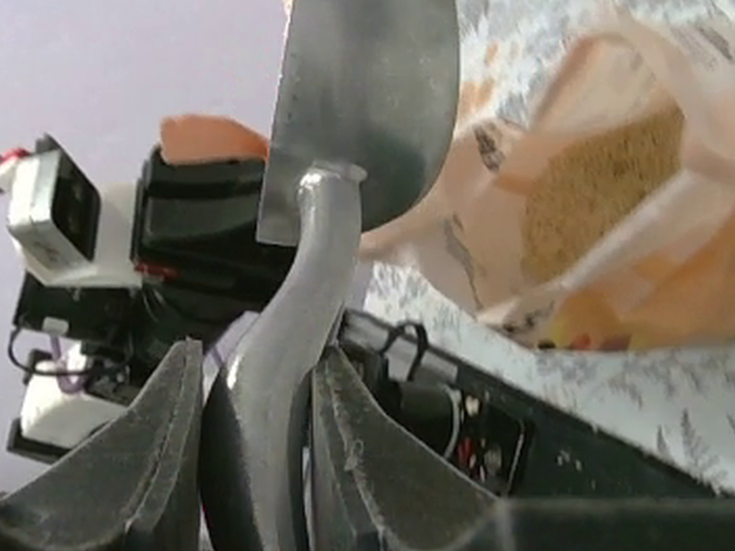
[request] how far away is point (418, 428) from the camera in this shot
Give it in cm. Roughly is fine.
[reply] 63 centimeters
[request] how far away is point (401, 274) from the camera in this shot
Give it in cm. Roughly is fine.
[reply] 85 centimeters
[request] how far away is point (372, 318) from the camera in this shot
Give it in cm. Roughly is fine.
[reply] 88 centimeters
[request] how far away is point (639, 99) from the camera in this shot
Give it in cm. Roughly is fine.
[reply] 31 centimeters
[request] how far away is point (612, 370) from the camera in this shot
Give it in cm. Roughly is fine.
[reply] 52 centimeters
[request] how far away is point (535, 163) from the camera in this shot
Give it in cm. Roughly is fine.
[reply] 33 centimeters
